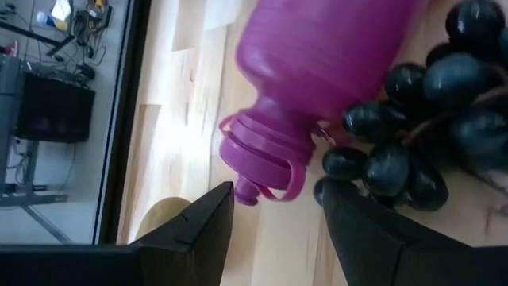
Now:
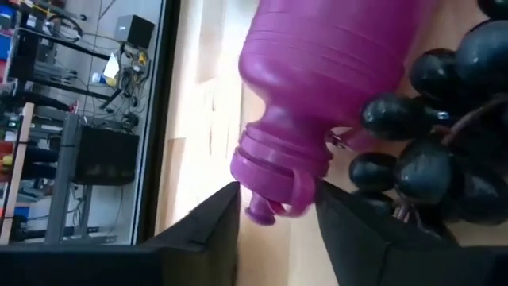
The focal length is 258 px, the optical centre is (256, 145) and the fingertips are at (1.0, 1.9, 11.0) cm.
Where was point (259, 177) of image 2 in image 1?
[248, 162]
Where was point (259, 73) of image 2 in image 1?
[257, 64]
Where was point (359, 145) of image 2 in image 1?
[339, 139]
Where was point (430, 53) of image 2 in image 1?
[405, 66]
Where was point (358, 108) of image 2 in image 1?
[342, 111]
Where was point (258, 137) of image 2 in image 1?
[249, 125]
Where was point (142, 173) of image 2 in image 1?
[111, 137]
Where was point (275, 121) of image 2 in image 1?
[266, 111]
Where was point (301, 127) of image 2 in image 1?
[290, 119]
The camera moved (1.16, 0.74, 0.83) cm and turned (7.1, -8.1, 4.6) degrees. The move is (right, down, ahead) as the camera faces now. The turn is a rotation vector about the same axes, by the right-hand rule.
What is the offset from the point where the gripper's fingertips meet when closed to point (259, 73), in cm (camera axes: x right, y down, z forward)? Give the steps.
Match in image 1: (257, 64)
Lens distortion: small
With the camera's turn undone = (257, 64) rotated by (-7.1, 8.1, -4.6) degrees = (288, 96)
Shift in x = 288 - 259 = 29 px
Pixels from centre = 288 - 256 = 32 px
Depth = (focal length * move right - pixels from centre * move ahead) / shift = (258 * 1.16 - 32 * 0.83) / 29 = (299.28 - 26.56) / 29 = 272.72 / 29 = 9.4 cm
Right of the camera = (x - centre x) * depth / focal length = (259 - 256) * 9.4 / 258 = 0.1 cm
Down from the camera = (y - centre y) * depth / focal length = (73 - 145) * 9.4 / 258 = -2.6 cm
Offset = (right, down, depth) - fingertips = (0.1, -2.6, 9.4) - (1.0, 1.9, 11.0) = (-0.9, -4.5, -1.6) cm
Between the fingers? no
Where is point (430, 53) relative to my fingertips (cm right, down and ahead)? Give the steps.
Match in image 1: (405, 66)
Lens distortion: small
With the camera's turn undone = (405, 66) rotated by (-7.1, 8.1, -4.6) degrees = (446, 80)
Shift in y = 80 - 53 = 27 px
Pixels from centre = 80 - 145 = -65 px
Depth = (focal length * move down - pixels from centre * move ahead) / shift = (258 * 0.74 - (-65) * 0.83) / 27 = (190.92 - (-53.95)) / 27 = 244.87 / 27 = 9.1 cm
Right of the camera = (x - centre x) * depth / focal length = (430 - 256) * 9.1 / 258 = 6.1 cm
Down from the camera = (y - centre y) * depth / focal length = (53 - 145) * 9.1 / 258 = -3.2 cm
Offset = (right, down, depth) - fingertips = (6.1, -3.2, 9.1) - (1.0, 1.9, 11.0) = (5.1, -5.1, -1.9) cm
Between the fingers? no
